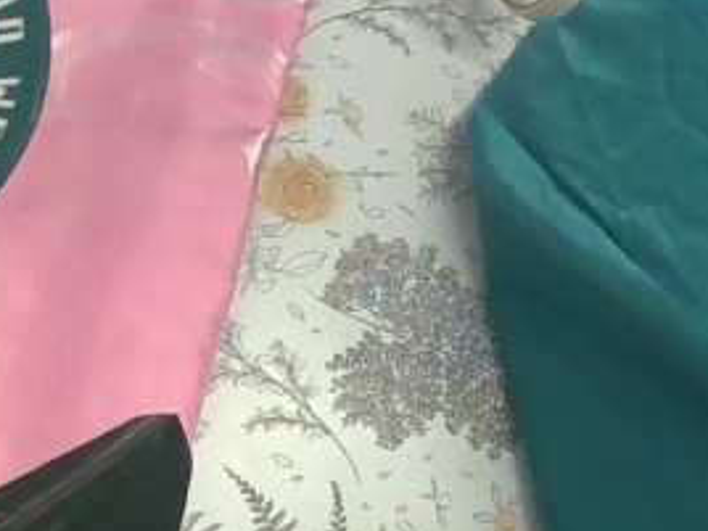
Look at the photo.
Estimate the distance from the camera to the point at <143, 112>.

40.4 centimetres

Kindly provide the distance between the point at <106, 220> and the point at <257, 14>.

10.6 centimetres

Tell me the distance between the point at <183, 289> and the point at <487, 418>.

14.3 centimetres

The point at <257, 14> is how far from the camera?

43.0 centimetres

